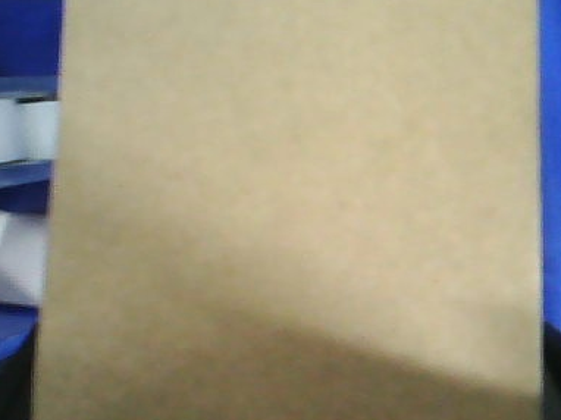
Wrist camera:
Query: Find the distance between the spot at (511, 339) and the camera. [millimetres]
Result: roughly 89 millimetres
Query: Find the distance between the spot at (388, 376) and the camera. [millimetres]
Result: roughly 89 millimetres
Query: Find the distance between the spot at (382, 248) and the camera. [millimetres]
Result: roughly 89 millimetres
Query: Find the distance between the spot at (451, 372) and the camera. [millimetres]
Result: roughly 88 millimetres
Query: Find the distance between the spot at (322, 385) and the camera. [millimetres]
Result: roughly 89 millimetres
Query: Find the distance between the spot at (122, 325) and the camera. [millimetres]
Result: roughly 90 millimetres
